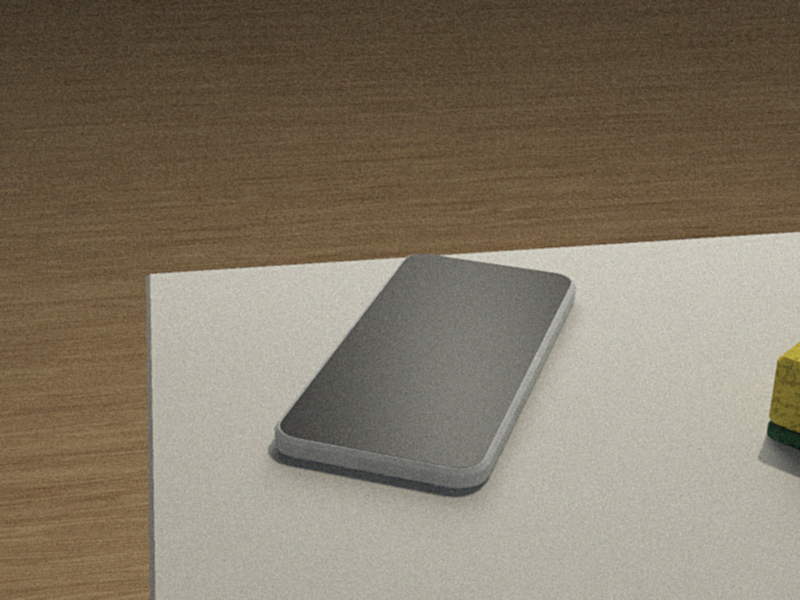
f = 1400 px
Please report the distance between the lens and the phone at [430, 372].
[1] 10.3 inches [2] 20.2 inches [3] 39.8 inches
[2]
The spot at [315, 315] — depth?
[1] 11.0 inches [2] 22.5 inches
[2]
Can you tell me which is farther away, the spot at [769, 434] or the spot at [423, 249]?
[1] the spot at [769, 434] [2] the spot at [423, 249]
[2]
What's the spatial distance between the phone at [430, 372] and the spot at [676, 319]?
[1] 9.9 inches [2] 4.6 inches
[2]
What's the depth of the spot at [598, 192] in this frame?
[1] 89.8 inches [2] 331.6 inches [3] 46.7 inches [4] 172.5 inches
[1]
